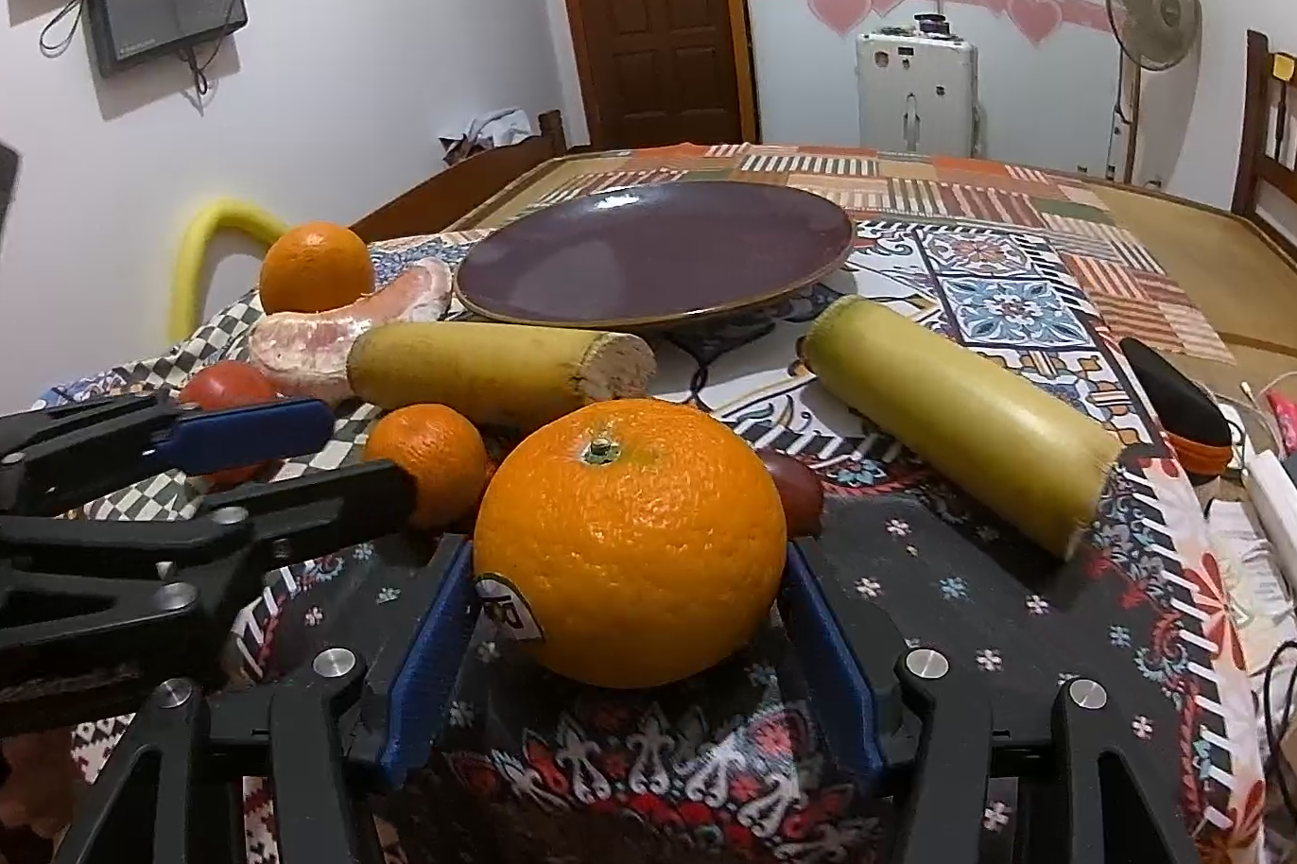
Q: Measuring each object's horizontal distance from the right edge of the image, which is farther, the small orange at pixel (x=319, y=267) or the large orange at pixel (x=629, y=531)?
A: the small orange
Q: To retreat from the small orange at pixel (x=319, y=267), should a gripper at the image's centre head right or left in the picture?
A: right
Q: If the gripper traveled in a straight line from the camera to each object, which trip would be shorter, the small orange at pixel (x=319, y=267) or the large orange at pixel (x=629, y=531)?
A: the large orange
